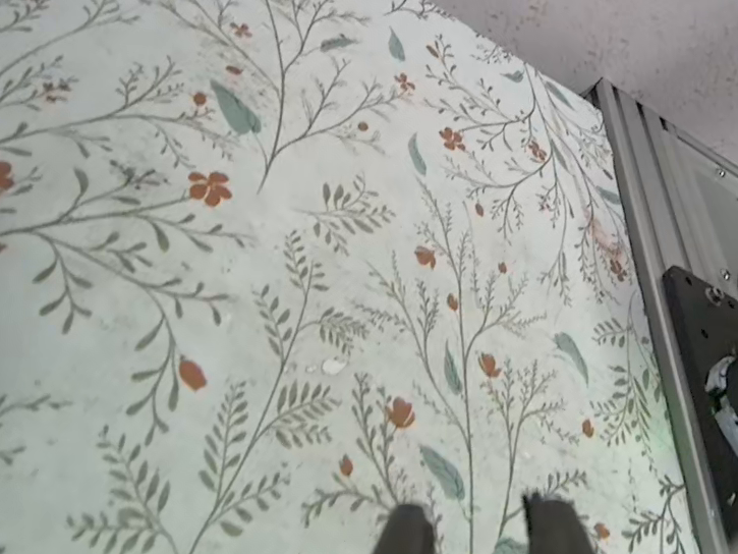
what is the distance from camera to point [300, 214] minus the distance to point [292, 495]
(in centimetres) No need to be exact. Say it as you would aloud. seven centimetres
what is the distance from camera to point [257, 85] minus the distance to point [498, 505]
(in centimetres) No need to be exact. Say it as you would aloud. six centimetres
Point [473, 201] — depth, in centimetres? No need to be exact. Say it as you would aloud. thirty-eight centimetres
